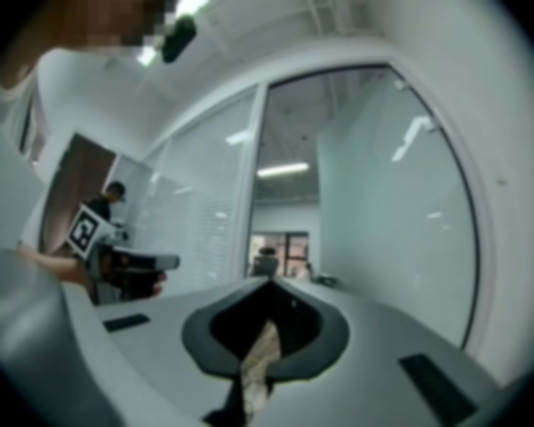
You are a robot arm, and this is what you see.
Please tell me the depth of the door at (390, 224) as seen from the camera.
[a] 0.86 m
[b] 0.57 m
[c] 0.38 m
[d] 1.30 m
[c] 0.38 m
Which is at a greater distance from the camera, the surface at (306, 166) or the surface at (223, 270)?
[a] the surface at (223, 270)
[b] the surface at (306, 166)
[b] the surface at (306, 166)
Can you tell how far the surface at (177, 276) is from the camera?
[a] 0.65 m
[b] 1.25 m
[a] 0.65 m
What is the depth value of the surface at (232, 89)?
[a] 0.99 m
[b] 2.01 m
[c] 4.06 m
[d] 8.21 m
[a] 0.99 m
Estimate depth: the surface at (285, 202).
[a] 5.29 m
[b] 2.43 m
[a] 5.29 m
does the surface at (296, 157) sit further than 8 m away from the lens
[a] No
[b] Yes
[a] No
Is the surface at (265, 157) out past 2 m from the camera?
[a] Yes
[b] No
[a] Yes
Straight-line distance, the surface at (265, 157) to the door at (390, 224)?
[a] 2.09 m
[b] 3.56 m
[b] 3.56 m
